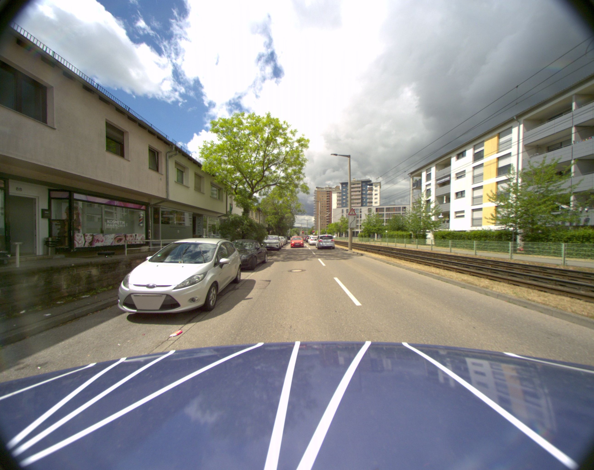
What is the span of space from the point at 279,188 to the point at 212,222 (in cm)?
718

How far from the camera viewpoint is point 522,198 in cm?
1864

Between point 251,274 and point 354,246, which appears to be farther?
point 354,246

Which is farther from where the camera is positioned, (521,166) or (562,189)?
(521,166)

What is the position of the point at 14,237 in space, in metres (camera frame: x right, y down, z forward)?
(-9.83, 0.01, 7.22)

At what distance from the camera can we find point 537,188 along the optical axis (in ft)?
53.6

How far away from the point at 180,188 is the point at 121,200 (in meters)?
4.18

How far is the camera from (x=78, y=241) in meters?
7.81

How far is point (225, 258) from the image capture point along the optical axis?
5.64 metres

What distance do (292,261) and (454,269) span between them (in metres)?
8.27

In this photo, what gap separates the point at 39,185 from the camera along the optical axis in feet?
21.7

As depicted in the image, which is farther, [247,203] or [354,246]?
[354,246]

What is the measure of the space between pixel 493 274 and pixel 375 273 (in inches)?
208

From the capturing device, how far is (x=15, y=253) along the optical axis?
3.62 m

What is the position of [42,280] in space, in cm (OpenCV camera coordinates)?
(-477, 80, 389)

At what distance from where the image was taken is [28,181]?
6.65 metres

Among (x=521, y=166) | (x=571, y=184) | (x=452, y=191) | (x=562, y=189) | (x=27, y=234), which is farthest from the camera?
(x=452, y=191)

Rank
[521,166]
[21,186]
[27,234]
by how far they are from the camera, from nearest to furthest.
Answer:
1. [21,186]
2. [27,234]
3. [521,166]

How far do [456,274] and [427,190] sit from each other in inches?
1338

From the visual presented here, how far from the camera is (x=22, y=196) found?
6.72 metres

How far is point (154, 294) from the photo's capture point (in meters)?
3.58

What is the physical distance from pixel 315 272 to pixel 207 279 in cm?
525

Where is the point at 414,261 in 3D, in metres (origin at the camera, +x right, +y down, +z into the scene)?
(7.01, 1.45, 12.53)
